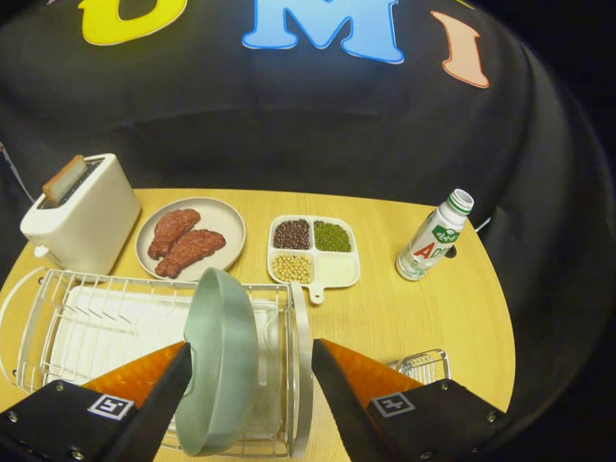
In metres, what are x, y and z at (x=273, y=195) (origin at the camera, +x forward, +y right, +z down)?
(0.549, -0.075, -0.090)

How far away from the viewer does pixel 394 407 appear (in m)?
0.064

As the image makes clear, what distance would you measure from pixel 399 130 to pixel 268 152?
32.9 cm

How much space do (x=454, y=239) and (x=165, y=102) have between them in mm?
617

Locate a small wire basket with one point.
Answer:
(424, 365)

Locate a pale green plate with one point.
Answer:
(221, 360)

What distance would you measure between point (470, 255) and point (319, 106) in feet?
1.662

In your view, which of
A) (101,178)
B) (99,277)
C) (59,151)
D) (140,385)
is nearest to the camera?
(140,385)

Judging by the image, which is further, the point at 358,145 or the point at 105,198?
the point at 358,145

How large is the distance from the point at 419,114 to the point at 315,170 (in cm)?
32.5

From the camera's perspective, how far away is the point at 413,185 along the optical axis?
2.227 feet

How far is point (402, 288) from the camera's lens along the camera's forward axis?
41.3 centimetres

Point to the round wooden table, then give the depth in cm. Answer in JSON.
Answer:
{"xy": [433, 312], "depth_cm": 38.4}

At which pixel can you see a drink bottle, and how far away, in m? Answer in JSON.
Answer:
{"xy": [436, 236], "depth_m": 0.340}

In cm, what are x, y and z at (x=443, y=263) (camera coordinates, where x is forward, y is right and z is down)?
(47.1, 29.1, 7.0)

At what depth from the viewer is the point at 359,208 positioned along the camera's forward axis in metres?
0.557

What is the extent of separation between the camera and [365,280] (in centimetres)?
41.5

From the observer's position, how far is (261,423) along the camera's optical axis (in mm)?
215

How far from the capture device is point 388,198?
0.707 meters

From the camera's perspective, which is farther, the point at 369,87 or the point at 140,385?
the point at 369,87

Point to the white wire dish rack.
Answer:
(96, 321)

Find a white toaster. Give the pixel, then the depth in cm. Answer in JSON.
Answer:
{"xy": [83, 217], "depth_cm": 25.8}

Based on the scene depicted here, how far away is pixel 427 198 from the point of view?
720mm
